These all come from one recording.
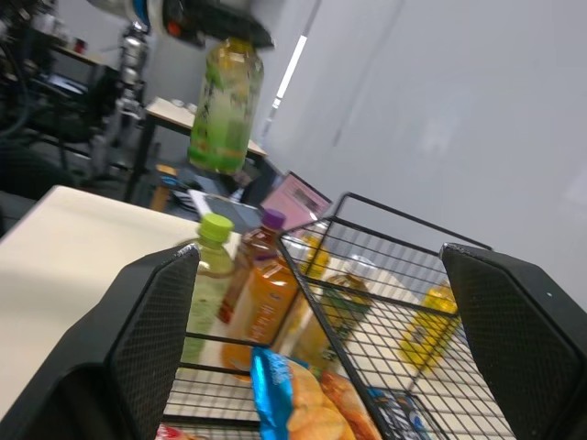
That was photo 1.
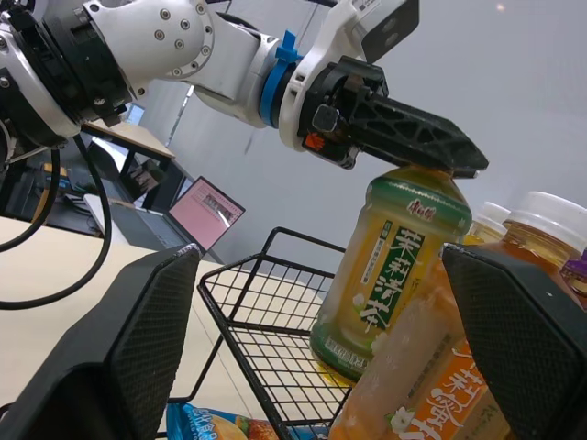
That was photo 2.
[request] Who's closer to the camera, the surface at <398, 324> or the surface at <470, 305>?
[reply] surface at <470, 305>
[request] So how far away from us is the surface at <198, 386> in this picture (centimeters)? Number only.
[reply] 27.3
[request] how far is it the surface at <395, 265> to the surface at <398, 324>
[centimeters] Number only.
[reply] 2.9
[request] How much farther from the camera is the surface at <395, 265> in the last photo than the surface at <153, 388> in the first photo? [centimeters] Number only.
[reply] 11.1
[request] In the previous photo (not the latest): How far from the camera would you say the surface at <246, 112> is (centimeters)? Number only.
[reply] 35.4
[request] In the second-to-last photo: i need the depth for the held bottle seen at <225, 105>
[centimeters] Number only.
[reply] 34.2
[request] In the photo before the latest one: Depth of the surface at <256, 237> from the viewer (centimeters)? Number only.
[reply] 44.0
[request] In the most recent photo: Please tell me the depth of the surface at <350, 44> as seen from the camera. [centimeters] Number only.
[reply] 22.1
